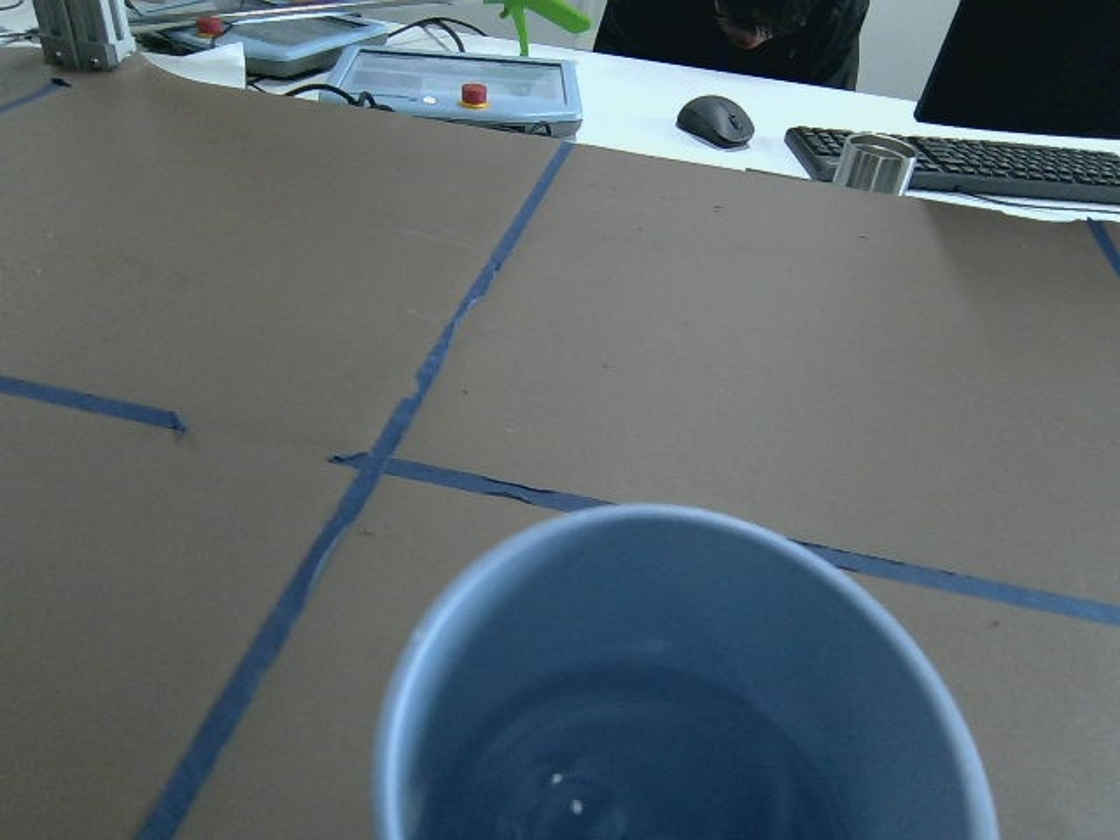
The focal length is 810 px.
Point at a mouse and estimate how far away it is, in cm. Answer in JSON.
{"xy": [714, 121], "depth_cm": 96.4}
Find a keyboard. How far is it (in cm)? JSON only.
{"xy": [980, 161], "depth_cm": 94.5}
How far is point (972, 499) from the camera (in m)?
0.35
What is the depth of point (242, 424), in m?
0.34
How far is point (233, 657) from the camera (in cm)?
25.5
